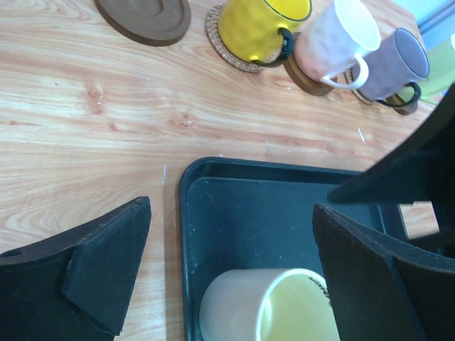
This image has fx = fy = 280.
finger-to-black tray at 247,209 gap (millimeters):
163
gripper tip distance to the bare woven tan coaster at 245,67 (millimeters):
272
the round cream ceramic mug at 254,305 lateral displacement from the jaws (millimeters):
right 17
fingertip-to-bare dark coaster at 157,23 distance (millimeters):
266
